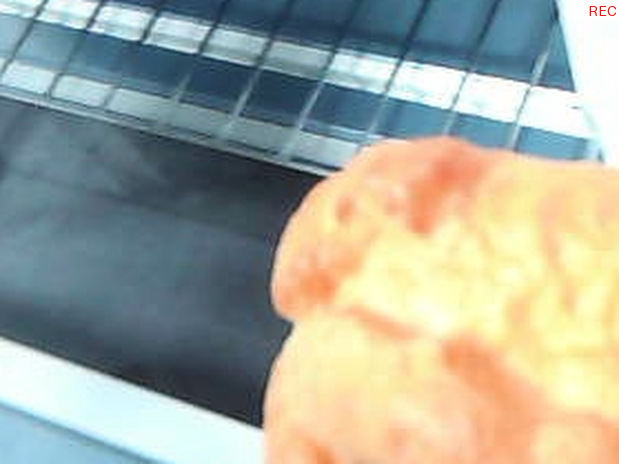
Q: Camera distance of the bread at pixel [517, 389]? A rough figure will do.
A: 9 centimetres
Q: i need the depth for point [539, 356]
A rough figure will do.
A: 9 centimetres
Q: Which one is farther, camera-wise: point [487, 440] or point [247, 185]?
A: Point [247, 185]
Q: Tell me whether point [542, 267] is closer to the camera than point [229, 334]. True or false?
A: True
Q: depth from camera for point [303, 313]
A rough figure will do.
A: 10 centimetres
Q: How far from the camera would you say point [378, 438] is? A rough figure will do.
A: 9 centimetres
